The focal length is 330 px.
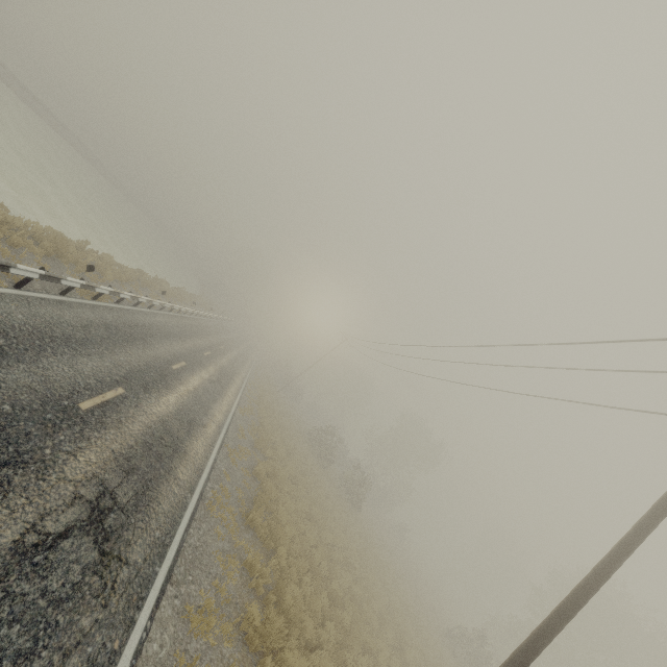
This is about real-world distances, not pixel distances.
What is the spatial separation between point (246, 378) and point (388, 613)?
65.2 feet

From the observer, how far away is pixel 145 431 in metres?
9.20

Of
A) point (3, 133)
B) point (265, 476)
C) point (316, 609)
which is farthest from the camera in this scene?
point (3, 133)

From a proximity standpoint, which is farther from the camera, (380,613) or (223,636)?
(380,613)

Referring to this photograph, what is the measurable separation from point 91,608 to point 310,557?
10.6 m

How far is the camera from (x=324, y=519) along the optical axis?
19.5 m

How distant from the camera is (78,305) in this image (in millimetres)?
11398

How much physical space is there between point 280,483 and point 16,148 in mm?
27070

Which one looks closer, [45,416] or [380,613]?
[45,416]

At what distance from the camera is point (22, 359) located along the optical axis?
7.08 metres

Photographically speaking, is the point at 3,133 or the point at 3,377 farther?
the point at 3,133

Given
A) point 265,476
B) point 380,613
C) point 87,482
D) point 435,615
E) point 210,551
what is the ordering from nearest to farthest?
point 87,482, point 210,551, point 265,476, point 380,613, point 435,615

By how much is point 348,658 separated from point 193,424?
928cm

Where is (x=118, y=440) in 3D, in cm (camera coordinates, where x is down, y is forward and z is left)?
(253, 791, 511)

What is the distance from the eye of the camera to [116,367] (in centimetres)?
1036

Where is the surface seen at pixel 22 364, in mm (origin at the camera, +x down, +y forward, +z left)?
(642, 6961, 6493)

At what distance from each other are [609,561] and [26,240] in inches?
711

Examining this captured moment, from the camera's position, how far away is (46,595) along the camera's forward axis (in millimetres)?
4387
